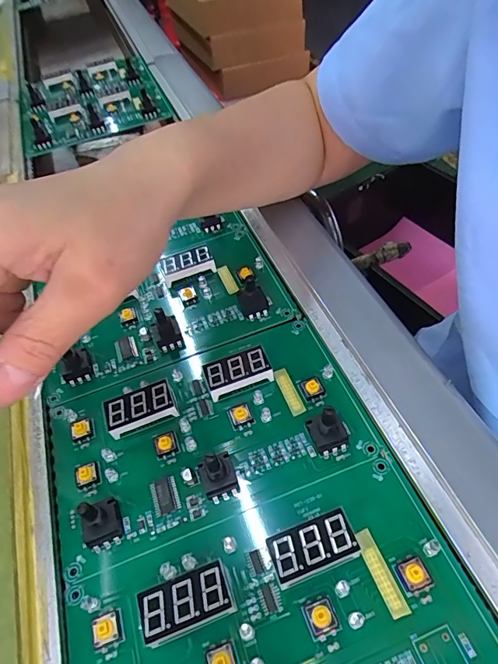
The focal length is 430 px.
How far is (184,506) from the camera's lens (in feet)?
0.71

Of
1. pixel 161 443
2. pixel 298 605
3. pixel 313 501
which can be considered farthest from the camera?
pixel 161 443

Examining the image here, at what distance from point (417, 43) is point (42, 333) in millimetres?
239

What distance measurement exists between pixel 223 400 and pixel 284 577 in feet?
0.32

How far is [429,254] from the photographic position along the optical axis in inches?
53.66

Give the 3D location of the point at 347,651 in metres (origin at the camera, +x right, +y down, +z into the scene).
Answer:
(0.040, 0.129, 0.173)

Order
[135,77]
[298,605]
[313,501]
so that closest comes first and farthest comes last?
1. [298,605]
2. [313,501]
3. [135,77]

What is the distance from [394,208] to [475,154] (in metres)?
1.29

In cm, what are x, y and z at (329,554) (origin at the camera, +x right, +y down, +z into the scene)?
(3.5, 9.6, 18.5)

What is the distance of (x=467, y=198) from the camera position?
0.21 meters

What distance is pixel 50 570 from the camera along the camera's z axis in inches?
7.89

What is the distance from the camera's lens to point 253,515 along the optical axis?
0.21 m

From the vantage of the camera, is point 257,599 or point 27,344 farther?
point 257,599

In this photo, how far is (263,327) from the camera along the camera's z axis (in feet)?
0.93

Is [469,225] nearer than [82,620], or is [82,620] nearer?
[82,620]

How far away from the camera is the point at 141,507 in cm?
21.8

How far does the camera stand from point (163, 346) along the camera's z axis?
277 mm

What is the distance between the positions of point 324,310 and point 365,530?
0.13 metres

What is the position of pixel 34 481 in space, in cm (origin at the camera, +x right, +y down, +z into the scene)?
(-11.3, 7.9, 22.8)

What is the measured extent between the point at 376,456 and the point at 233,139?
7.28 inches

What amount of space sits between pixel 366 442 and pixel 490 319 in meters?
0.09

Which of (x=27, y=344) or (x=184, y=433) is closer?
(x=27, y=344)

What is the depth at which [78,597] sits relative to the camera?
197 mm
